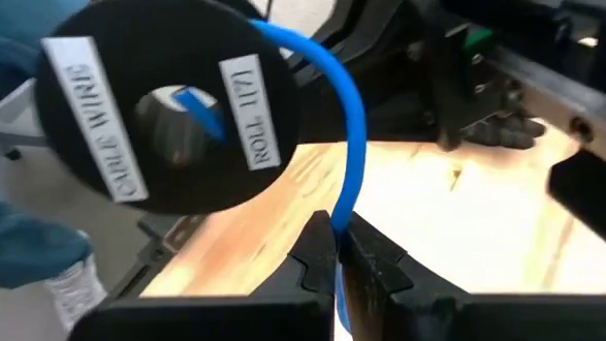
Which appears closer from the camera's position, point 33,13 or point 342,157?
point 342,157

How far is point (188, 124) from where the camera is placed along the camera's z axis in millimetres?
95

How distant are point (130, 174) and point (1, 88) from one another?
73.9 cm

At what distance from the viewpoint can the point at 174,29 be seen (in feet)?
0.24

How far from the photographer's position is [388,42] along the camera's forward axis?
0.10 meters

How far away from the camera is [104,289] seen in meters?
0.91

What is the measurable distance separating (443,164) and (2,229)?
662 mm

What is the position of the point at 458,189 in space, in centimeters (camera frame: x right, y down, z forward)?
(16.8, 2.1, 35.9)

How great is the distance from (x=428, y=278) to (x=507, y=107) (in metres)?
0.07

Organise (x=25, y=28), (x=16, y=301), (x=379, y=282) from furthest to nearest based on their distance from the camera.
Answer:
(x=16, y=301), (x=25, y=28), (x=379, y=282)

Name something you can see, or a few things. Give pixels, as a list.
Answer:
- blue cord (353, 133)

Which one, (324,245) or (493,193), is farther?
(493,193)

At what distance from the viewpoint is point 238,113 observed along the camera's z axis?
8.7 centimetres

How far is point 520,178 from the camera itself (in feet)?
1.24

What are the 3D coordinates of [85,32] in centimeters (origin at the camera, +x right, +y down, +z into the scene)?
(-4.6, -2.9, 6.9)

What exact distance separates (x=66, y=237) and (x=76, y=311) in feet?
0.69

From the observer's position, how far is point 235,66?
0.264ft

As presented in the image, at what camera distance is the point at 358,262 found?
0.246 feet
